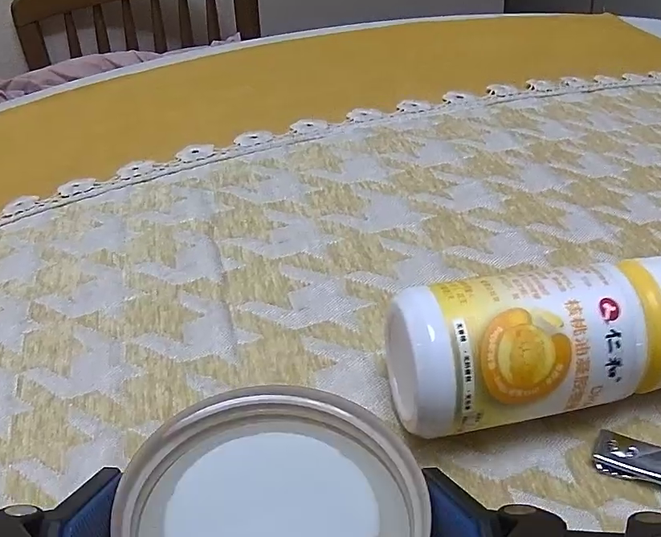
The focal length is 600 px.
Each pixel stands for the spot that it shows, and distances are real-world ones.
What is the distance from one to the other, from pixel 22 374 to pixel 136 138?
19.4 centimetres

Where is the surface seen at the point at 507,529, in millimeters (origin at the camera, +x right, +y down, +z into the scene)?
(34, 47, 101)

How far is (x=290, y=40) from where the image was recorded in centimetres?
49.1

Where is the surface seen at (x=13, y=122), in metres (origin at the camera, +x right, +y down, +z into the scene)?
(-0.237, -0.117, 0.405)

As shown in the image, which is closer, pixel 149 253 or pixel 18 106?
pixel 149 253

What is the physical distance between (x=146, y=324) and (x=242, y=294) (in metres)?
0.040

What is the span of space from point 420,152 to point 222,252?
130mm

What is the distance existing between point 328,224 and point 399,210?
3.5cm

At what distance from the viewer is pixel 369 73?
16.68 inches

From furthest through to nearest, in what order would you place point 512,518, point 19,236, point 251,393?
point 19,236 → point 251,393 → point 512,518

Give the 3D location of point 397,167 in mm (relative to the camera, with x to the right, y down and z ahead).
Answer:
(36, -54, 317)

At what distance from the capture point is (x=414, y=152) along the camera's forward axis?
0.329m

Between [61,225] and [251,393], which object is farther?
[61,225]

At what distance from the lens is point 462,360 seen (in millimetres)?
157

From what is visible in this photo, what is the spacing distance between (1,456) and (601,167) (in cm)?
32.7

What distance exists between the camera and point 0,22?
0.923 meters

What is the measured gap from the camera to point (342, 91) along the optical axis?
1.308 ft

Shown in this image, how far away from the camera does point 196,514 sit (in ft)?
0.428

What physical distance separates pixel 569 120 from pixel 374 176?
0.502ft

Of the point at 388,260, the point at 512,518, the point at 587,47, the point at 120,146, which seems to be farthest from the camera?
the point at 587,47

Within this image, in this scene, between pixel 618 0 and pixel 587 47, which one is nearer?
pixel 587 47

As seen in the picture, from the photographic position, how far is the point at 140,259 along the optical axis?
25.9 cm

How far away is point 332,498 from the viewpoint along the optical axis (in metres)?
0.135
